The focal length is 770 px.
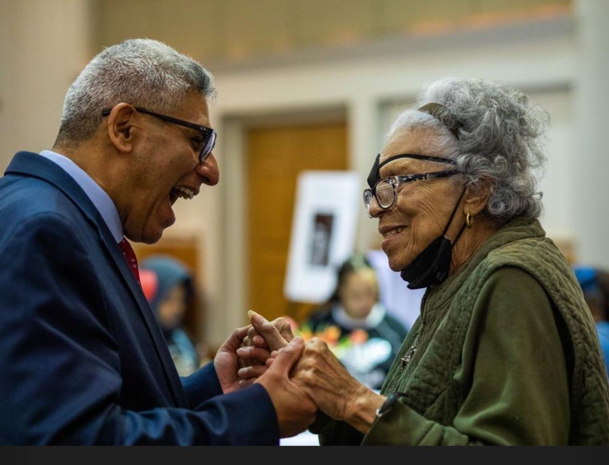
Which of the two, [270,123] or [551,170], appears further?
[270,123]

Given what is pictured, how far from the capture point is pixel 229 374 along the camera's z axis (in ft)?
6.73

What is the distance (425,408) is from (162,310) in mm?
4676

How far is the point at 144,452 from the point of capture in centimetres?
126

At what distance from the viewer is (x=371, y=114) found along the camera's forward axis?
6.75 meters

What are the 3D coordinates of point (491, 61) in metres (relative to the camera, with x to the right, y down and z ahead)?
(1.51, -1.38, 6.20)

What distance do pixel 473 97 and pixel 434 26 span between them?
16.0ft

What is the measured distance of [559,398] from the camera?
148cm

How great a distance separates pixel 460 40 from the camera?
6.30 meters

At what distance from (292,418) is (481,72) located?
5.15 m

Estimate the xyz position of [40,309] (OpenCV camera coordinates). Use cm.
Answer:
(-45, 13, 132)

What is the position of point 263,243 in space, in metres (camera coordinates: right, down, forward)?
(-0.42, 0.11, 7.84)

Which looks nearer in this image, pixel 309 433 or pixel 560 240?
pixel 309 433

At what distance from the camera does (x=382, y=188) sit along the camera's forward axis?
1904mm

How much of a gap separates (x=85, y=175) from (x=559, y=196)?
16.9 feet

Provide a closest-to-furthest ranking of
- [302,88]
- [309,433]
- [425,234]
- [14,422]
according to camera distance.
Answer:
1. [14,422]
2. [425,234]
3. [309,433]
4. [302,88]

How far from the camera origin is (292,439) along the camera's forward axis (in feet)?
7.73

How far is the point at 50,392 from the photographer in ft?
4.26

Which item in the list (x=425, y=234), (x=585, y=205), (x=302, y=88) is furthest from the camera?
(x=302, y=88)

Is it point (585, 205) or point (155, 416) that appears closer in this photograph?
point (155, 416)

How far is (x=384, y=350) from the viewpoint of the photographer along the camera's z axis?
4.38m

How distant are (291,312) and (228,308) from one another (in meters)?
0.73

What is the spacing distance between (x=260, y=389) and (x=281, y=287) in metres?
6.25
